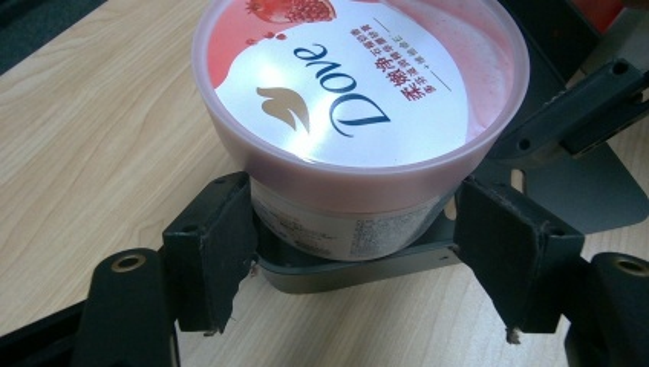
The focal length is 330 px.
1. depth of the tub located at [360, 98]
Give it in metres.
It's 0.079 m away.
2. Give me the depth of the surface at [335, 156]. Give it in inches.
Around 2.8 in.
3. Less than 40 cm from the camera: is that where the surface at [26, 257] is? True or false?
true
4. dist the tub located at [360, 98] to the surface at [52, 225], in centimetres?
Around 20.6 cm.
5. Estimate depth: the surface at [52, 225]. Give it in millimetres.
It's roughly 191 mm from the lens.
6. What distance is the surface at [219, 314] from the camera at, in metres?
Roughly 0.076 m.
